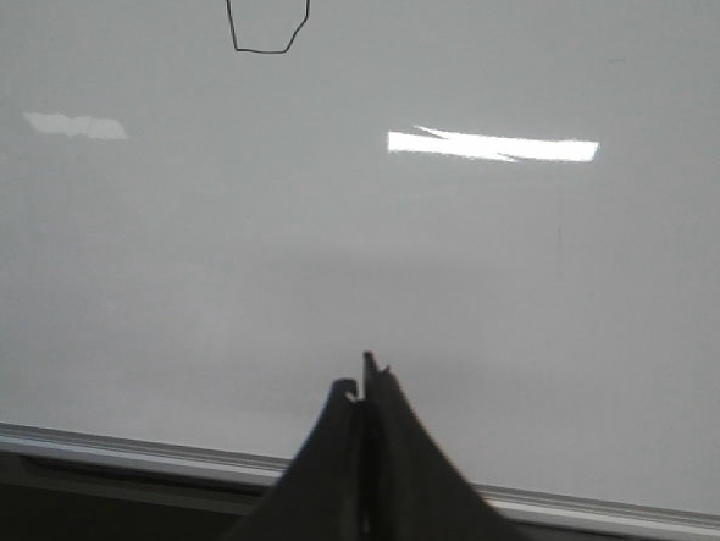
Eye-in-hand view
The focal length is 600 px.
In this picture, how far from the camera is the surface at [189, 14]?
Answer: About 34.9cm.
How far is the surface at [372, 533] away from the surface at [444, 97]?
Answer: Close to 28.0cm.
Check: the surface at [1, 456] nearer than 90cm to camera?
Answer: yes
